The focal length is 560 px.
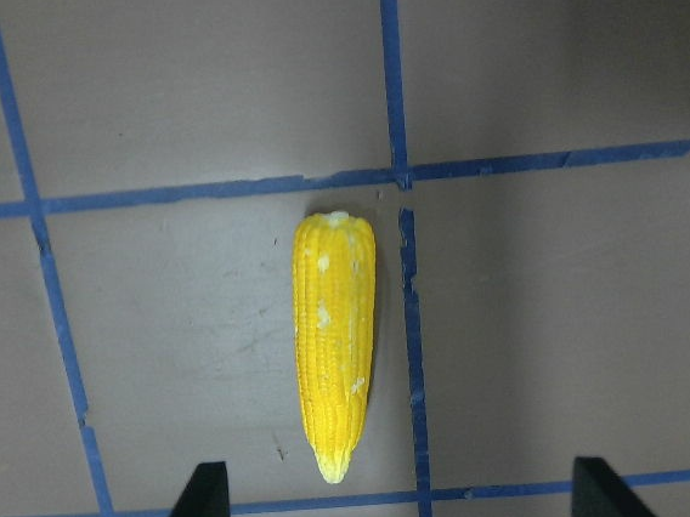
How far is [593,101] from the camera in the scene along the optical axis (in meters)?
0.340

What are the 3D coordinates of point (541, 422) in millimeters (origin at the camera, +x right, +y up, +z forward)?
(139, -117, 395)

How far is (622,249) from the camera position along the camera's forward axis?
1.187ft

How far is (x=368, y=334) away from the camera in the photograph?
0.346m

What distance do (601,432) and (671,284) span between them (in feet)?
0.378

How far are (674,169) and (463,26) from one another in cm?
15.9

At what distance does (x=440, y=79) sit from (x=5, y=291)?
12.40 inches

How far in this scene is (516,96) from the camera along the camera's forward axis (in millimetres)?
340

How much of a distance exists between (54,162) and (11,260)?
0.074 meters

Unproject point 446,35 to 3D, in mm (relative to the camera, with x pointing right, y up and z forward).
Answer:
(59, 131, 333)

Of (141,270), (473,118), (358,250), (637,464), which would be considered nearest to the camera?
(358,250)

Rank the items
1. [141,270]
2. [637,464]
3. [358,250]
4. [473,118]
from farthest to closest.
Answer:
1. [637,464]
2. [141,270]
3. [473,118]
4. [358,250]

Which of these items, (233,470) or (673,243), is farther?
(233,470)

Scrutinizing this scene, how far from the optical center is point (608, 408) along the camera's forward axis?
1.283ft

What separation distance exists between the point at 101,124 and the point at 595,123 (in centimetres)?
30.2

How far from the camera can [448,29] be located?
1.089 ft

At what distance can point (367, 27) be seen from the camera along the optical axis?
0.333 metres

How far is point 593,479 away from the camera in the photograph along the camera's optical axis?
5.10 inches

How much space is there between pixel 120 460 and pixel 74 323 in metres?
0.109

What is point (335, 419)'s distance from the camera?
1.147 feet

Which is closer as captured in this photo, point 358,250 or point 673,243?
point 358,250

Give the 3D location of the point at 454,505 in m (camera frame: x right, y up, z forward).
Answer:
(0.082, -0.184, 0.414)

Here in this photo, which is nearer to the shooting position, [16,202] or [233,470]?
[16,202]
